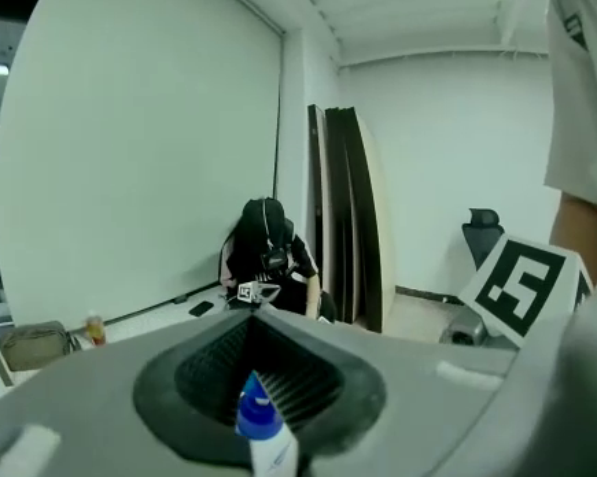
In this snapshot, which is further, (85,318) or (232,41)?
(232,41)

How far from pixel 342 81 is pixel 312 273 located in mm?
2452

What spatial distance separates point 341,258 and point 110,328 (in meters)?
1.600

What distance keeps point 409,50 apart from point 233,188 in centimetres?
251.0

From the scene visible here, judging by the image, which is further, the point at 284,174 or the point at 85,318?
the point at 284,174

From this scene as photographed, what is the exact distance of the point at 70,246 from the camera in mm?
471

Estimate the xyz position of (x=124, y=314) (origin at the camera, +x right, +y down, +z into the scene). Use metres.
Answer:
(-0.753, 0.381, 0.712)

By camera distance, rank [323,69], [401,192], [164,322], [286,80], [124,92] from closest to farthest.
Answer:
[124,92] < [164,322] < [286,80] < [323,69] < [401,192]

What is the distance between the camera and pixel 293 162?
157.3 cm

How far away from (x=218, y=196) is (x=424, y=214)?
2110 mm

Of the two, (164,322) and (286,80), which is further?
(286,80)

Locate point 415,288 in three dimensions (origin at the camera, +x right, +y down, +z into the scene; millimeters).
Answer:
(1323, 581, 2307)

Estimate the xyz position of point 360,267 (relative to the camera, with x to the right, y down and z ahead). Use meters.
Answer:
(0.512, 0.247, 1.755)

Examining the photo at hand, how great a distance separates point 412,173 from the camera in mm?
2143

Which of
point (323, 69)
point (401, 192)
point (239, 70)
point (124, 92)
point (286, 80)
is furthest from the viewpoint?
point (401, 192)

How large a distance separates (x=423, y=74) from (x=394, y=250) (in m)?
2.013

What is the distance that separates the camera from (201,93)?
0.846 metres

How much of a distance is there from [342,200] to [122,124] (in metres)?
1.521

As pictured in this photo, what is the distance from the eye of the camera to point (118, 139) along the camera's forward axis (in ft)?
1.816

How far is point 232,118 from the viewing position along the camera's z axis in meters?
1.083

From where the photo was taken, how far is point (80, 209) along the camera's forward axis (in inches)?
19.02

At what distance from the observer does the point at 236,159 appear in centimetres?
118.4

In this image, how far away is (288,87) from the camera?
1.462 m
